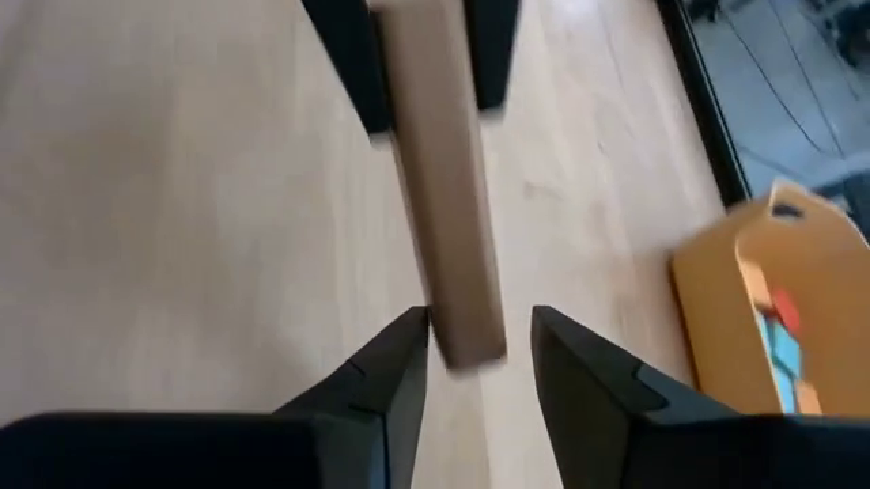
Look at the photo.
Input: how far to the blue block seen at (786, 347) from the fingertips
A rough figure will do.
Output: around 31 centimetres
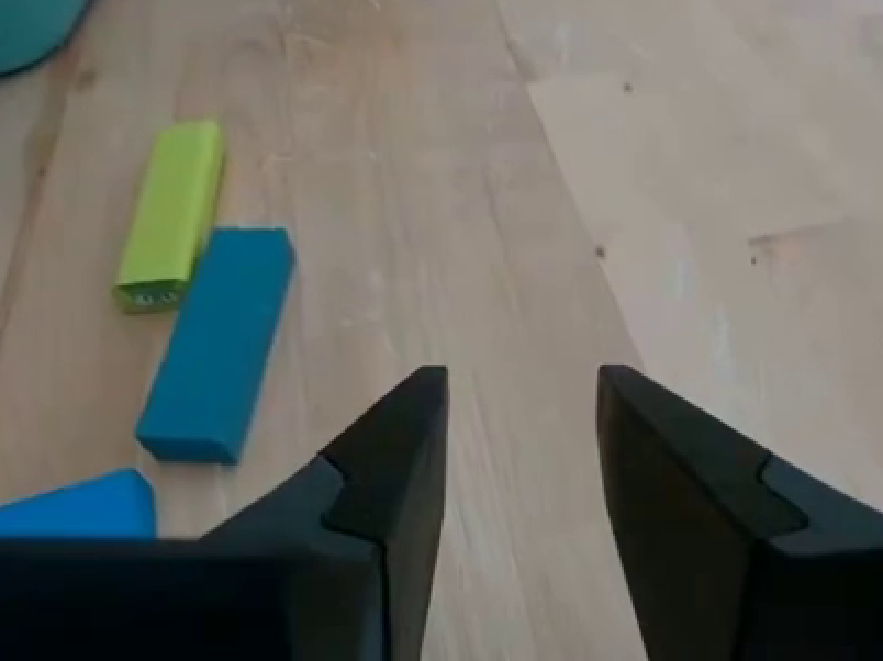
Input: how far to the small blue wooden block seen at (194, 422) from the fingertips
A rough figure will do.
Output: around 11 centimetres
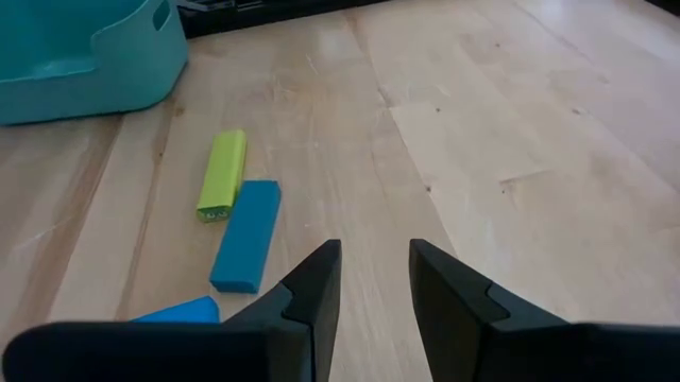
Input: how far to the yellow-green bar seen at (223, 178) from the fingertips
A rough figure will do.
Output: around 16 centimetres
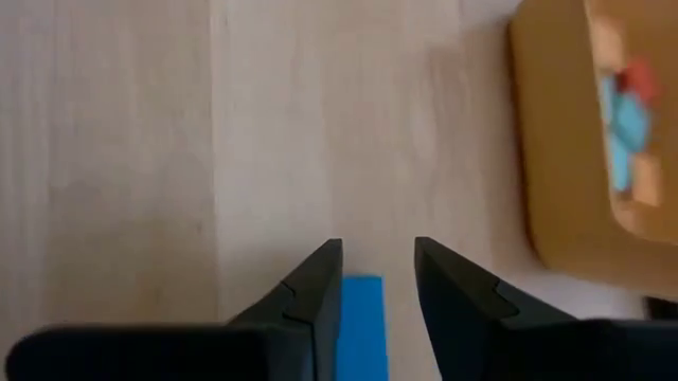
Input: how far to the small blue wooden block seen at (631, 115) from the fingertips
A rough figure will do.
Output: around 22 centimetres
